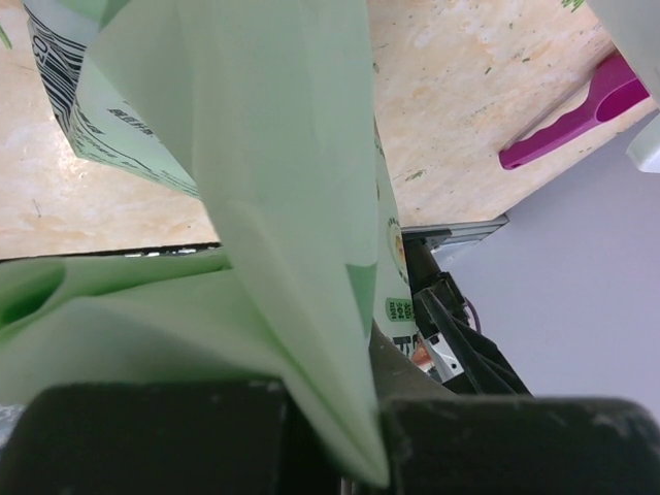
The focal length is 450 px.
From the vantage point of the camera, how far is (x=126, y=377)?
6.5 cm

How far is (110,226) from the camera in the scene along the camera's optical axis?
12.52 inches

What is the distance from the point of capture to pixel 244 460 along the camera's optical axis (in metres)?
0.03

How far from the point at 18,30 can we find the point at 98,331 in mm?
167

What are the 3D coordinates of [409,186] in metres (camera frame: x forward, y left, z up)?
(0.492, -0.089, 0.068)

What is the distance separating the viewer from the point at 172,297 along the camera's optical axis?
73mm

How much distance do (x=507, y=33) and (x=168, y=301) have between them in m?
0.32

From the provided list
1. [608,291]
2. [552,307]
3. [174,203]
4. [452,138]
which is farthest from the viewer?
[552,307]

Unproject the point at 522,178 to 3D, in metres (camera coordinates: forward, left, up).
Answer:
(0.666, -0.293, 0.104)

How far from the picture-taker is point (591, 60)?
1.324 feet

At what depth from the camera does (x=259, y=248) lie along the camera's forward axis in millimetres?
70

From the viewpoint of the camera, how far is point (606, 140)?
26.79 inches

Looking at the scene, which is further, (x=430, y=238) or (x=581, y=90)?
(x=430, y=238)

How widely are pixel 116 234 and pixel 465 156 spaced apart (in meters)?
0.35

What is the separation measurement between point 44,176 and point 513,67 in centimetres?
34.1

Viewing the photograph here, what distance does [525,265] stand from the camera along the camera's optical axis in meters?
0.87

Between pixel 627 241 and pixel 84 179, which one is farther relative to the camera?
pixel 627 241

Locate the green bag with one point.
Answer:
(264, 186)
